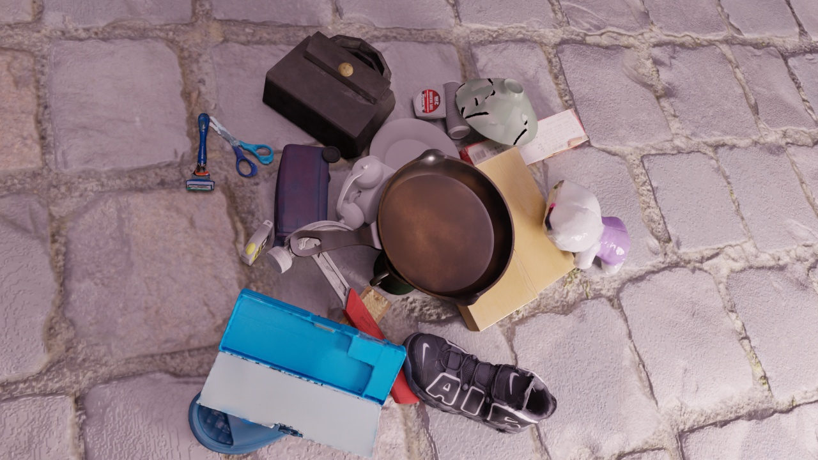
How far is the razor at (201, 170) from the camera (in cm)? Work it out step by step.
Edges: (207, 114), (199, 191)
Actual span across the line of sight ~ 12.5 cm
Span in the image = sqrt((207 - 199)**2 + (191 - 114)**2) = 77 px
Focal length ~ 590 px
Distance = focal length * actual span / span in the image = 590 * 12.5 / 77 = 95.8 cm
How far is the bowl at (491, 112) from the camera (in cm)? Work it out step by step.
Edges: (459, 112), (534, 112)
Actual span across the line of sight ~ 13.8 cm
Span in the image = 534 - 459 = 75 px
Distance = focal length * actual span / span in the image = 590 * 13.8 / 75 = 108.6 cm
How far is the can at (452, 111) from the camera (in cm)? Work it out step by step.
Edges: (448, 81), (461, 139)
Actual span across the line of sight ~ 11.1 cm
Span in the image = sqrt((461 - 448)**2 + (139 - 81)**2) = 59 px
Distance = focal length * actual span / span in the image = 590 * 11.1 / 59 = 111.0 cm
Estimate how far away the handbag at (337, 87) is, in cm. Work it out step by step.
Edges: (287, 53), (385, 121)
Actual span across the line of sight ~ 20.7 cm
Span in the image = sqrt((385 - 287)**2 + (121 - 53)**2) = 119 px
Distance = focal length * actual span / span in the image = 590 * 20.7 / 119 = 102.6 cm
